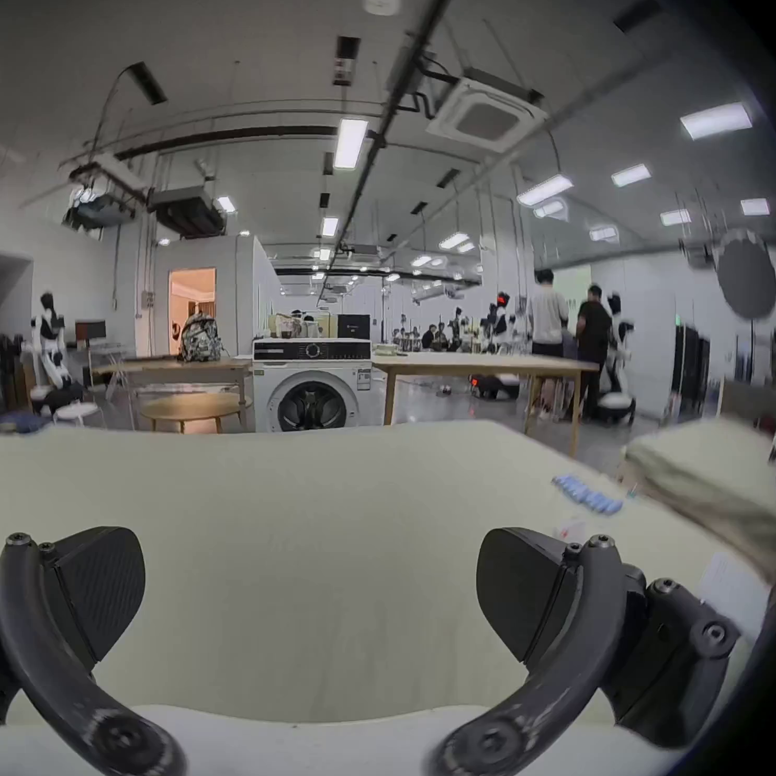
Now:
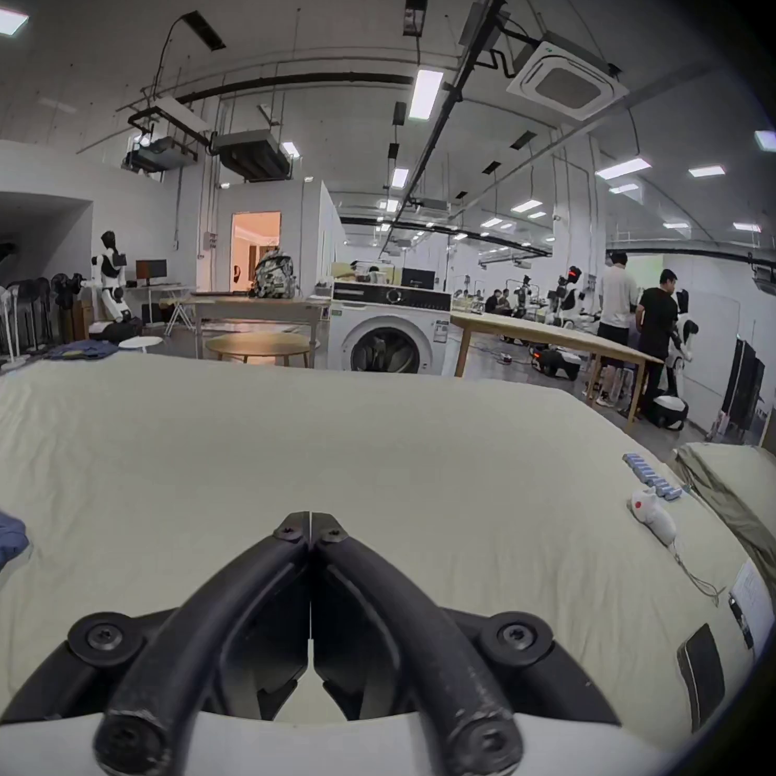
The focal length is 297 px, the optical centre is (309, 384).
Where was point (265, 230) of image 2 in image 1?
[202, 286]
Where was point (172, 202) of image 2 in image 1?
[111, 261]
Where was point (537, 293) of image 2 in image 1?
[470, 322]
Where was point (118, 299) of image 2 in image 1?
[58, 362]
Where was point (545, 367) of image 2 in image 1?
[485, 392]
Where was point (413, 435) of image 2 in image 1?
[316, 497]
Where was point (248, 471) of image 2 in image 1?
[152, 545]
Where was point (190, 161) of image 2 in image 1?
[127, 219]
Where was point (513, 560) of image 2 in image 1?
[405, 619]
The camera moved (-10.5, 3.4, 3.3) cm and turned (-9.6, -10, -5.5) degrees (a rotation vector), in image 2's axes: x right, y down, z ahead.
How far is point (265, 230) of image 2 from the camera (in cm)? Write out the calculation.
Match in image 1: (202, 286)
Lens distortion: too large to triangulate
Depth: about 627.1 cm
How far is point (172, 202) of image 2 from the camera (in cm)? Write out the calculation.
Match in image 1: (111, 261)
Lens distortion: too large to triangulate
Depth: about 513.1 cm
